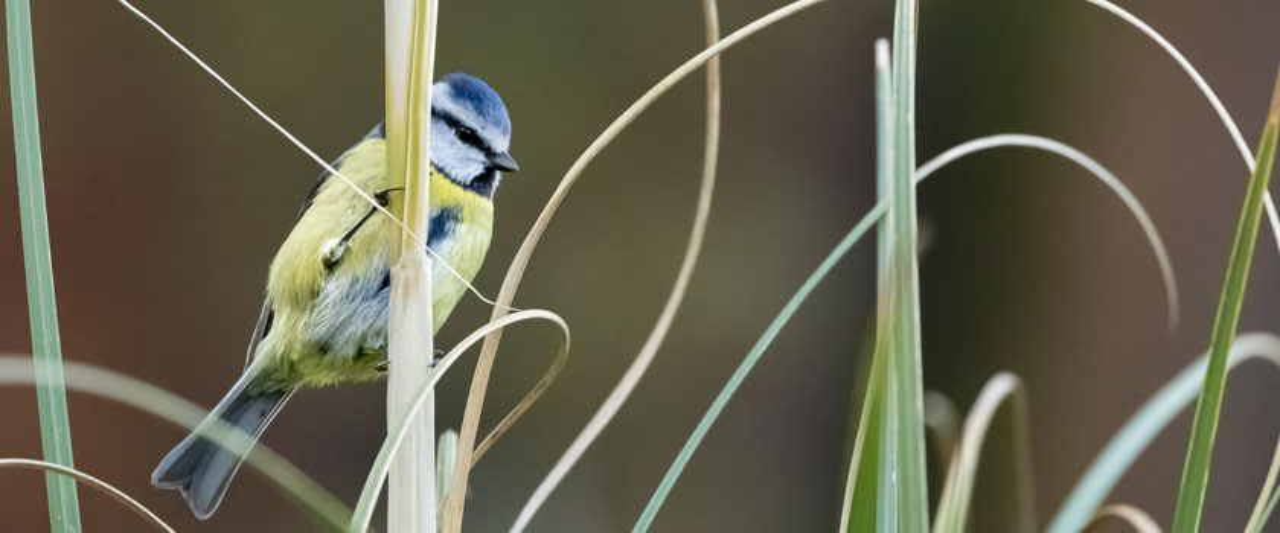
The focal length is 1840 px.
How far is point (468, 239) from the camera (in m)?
0.478
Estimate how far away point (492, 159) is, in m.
0.486
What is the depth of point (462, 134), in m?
0.489
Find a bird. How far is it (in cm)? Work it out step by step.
Location: (352, 277)
Edge pixels: (182, 494), (499, 98)
Size in the image = √((499 - 182)² + (494 - 98)²) = 507 px
Actual size ≈ 12.6 cm
Depth = focal length × actual size / size in the image = 1840 × 12.6 / 507 = 45.7 cm
